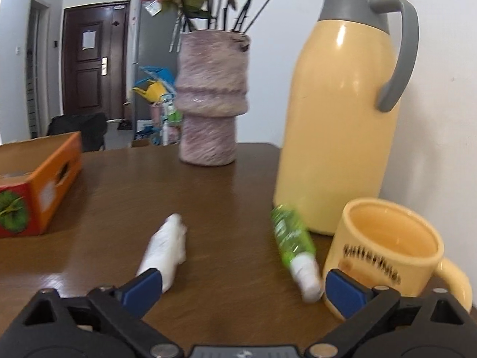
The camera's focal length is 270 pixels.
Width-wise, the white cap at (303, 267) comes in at 2.1 cm.
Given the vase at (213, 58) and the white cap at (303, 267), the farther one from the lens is the vase.
